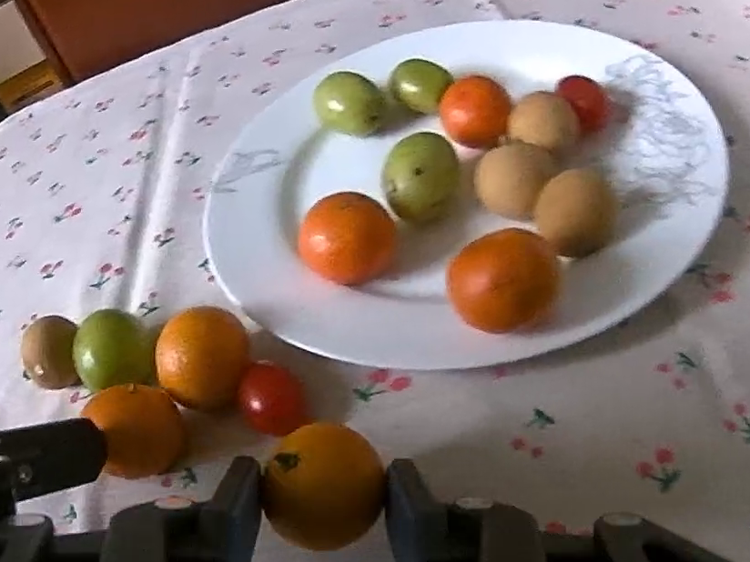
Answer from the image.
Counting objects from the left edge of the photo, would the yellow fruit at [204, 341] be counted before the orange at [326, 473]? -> yes
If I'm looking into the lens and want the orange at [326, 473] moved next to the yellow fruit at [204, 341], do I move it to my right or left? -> right
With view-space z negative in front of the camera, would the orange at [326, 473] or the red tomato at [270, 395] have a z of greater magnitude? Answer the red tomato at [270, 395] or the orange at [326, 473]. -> the red tomato
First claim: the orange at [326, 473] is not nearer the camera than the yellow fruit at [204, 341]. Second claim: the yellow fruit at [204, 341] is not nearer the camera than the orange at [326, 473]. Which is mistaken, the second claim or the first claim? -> the first claim
